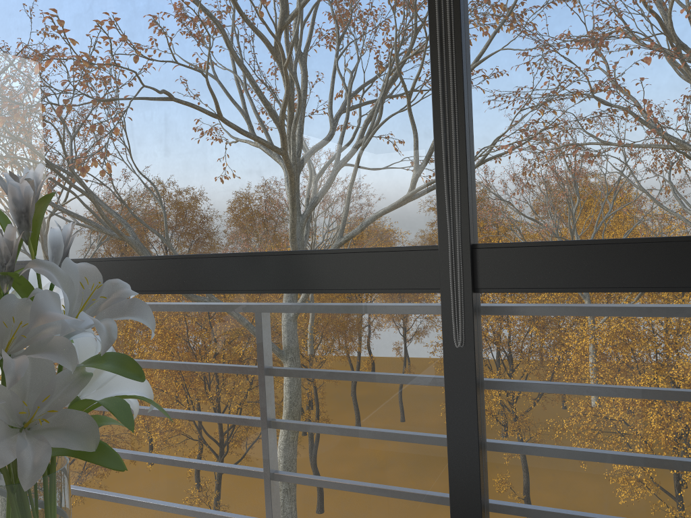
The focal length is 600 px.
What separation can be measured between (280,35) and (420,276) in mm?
12958

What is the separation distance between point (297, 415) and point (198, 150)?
1135 centimetres

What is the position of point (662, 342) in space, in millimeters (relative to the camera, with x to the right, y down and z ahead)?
(14946, 4214, 28230)

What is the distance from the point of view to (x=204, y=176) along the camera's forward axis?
3.46 metres

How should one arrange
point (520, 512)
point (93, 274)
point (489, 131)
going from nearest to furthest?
point (93, 274) → point (489, 131) → point (520, 512)

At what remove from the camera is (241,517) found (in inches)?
185

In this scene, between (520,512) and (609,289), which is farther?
(520,512)

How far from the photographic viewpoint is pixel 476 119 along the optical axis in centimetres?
303

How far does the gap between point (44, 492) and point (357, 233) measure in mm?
11608

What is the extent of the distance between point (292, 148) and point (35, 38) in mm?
9895

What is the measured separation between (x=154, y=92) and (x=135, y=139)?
1.00ft

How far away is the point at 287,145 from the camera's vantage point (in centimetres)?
1438

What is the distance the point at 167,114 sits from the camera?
138 inches

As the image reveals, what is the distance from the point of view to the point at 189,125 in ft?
11.4

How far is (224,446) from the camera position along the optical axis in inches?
1434

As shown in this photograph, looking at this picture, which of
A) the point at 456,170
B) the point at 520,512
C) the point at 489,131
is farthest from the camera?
the point at 520,512

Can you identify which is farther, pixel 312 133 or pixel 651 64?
pixel 312 133

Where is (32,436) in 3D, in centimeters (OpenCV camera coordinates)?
(-49, 29, 93)

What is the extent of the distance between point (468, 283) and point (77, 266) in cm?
70

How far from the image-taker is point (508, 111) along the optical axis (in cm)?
295

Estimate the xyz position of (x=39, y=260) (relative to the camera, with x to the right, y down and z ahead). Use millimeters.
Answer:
(-486, 12, 951)

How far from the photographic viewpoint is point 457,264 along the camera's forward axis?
112 centimetres

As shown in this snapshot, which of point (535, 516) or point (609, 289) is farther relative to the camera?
point (535, 516)
